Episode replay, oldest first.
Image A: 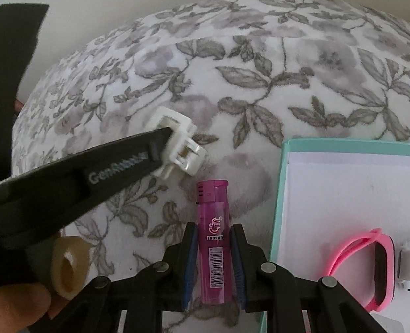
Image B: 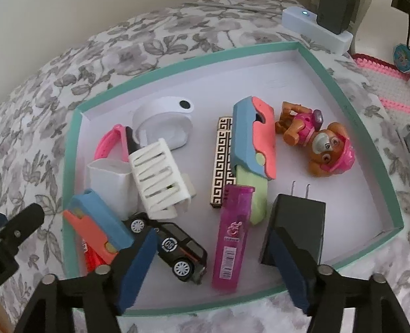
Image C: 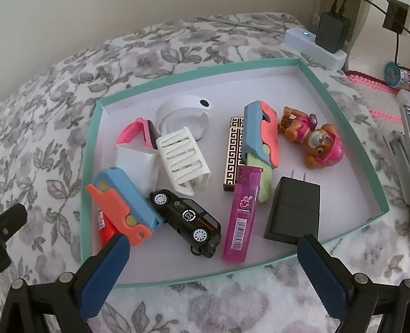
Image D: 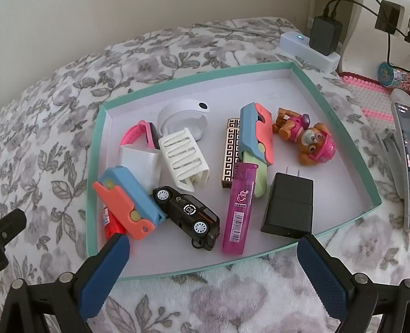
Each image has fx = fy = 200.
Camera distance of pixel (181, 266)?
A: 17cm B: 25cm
A
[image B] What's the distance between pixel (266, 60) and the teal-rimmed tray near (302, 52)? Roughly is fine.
5cm
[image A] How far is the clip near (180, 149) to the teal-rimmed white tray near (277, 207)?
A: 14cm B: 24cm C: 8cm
C
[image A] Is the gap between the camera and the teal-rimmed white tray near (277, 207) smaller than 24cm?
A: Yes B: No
A
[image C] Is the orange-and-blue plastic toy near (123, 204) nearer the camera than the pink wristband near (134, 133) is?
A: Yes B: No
A
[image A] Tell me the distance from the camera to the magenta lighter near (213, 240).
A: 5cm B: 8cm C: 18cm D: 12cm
D
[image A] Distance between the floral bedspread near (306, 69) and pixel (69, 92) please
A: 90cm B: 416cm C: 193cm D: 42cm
D
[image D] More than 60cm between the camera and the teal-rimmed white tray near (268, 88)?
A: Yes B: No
B
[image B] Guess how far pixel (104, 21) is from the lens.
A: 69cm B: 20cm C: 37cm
C
